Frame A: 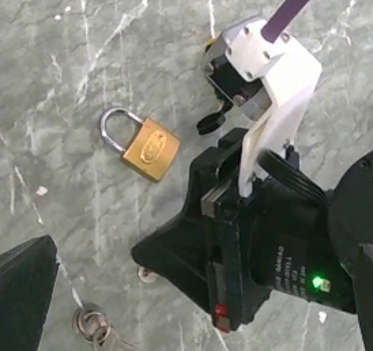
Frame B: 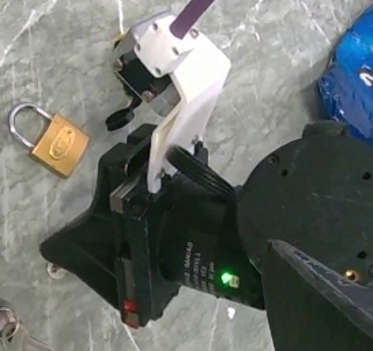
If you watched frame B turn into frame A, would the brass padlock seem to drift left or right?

Right

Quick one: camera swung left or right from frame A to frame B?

Right

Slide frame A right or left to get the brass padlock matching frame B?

Left

